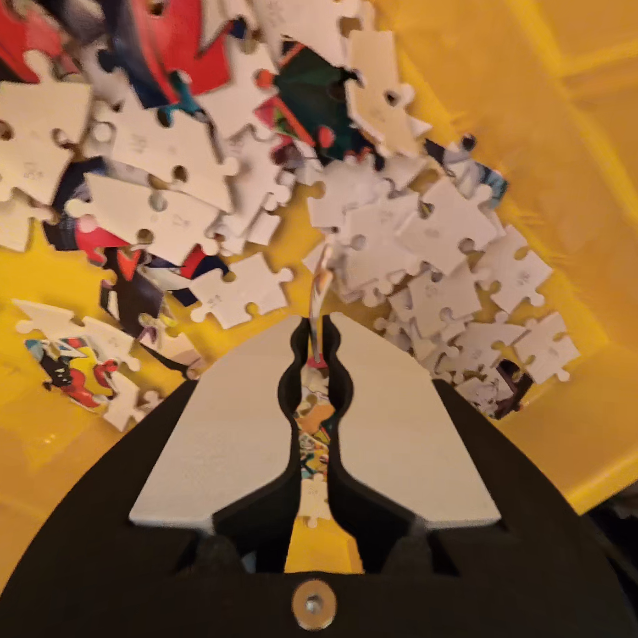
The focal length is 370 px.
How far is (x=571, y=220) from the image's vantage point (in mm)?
128

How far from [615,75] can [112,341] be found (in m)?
0.17

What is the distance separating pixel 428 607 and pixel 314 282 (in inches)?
4.02

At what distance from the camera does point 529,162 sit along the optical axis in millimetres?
120

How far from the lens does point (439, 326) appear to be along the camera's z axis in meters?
0.16

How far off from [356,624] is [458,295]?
13.0 cm

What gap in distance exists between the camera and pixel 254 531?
0.07 m

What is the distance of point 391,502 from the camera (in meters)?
0.06

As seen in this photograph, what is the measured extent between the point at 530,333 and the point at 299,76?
0.14m

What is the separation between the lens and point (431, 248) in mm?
139

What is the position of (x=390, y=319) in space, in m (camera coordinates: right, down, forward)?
(0.030, 0.002, 0.157)

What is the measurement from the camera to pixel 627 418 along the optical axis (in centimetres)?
15.5

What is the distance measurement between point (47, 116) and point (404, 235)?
0.12 m

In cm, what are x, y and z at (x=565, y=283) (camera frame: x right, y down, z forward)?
(10.8, -1.4, 16.5)

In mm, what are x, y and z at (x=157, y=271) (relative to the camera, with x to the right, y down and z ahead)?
(-60, -17, 138)

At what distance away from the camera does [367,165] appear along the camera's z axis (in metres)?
0.13

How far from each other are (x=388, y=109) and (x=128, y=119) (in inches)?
3.09

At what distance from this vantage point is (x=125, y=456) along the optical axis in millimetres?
72
